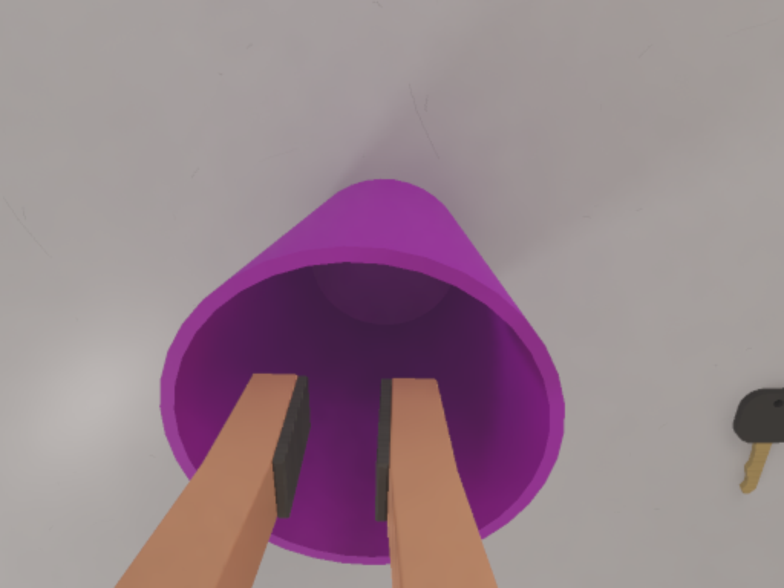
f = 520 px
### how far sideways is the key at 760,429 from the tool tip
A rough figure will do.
To line the gripper up with the key at 760,429, it needs to move 0.16 m right.

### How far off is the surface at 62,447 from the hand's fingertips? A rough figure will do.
From the fingertips, the distance to the surface at 62,447 comes to 0.20 m.

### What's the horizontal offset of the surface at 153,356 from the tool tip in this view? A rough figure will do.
Lining my fingers up with the surface at 153,356 takes a sideways move of 0.09 m left.

